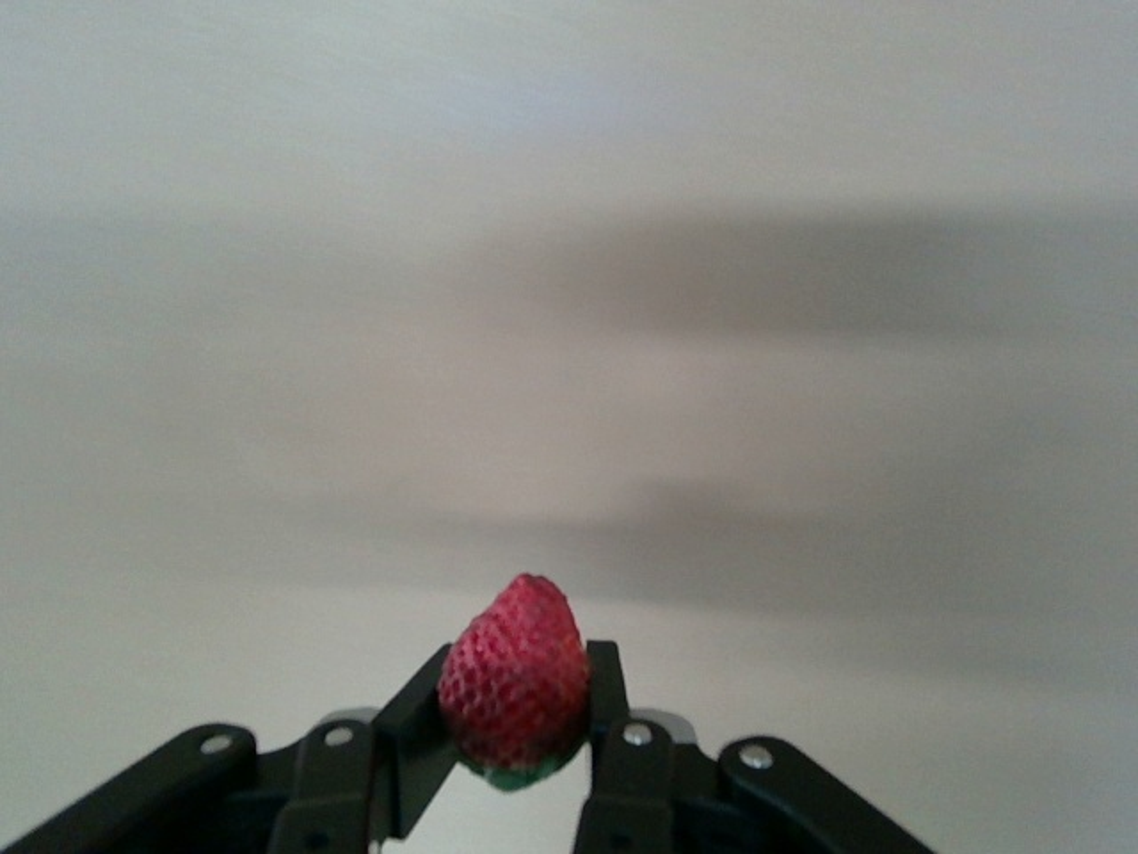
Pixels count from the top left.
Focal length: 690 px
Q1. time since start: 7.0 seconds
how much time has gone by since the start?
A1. 7.0 seconds have gone by since the start.

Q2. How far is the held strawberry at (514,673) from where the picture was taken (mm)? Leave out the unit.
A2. 123

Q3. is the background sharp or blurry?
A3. the background is blurry.

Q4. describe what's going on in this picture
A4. a black gripper is holding a red strawberry between its two fingers, with the pointed tip facing up and a bit of green at the bottom. behind it is a plain, pale surface with some blurry grey shadows across it.

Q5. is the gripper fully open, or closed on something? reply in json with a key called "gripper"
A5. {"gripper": "closed on something"}

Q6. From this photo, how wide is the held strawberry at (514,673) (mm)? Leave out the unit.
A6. 30

